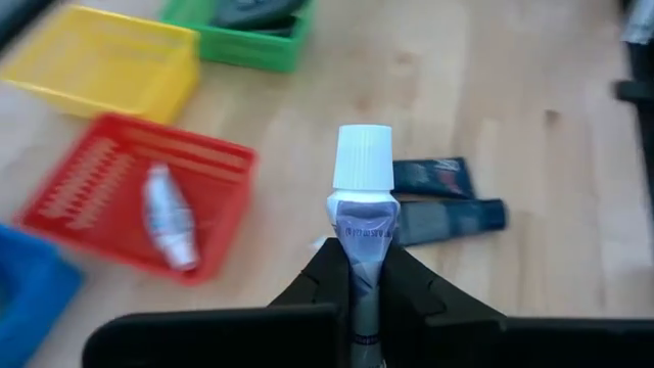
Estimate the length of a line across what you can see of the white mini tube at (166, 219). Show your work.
Physical size ≈ 3.7 cm
Edge pixels: (147, 229), (188, 208)
Size in the image = √((188 − 147)² + (229 − 208)²) = 46 px
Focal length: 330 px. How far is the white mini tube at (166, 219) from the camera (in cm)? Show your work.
Distance from the camera = focal length × physical size ÷ size in the image = 330 × 3.7 ÷ 46 = 26.5 cm
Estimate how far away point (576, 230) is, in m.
0.294
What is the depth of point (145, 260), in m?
0.281
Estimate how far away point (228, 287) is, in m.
0.275
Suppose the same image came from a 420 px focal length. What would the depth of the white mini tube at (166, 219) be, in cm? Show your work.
Distance from the camera = focal length × physical size ÷ size in the image = 420 × 3.7 ÷ 46 = 33.8 cm
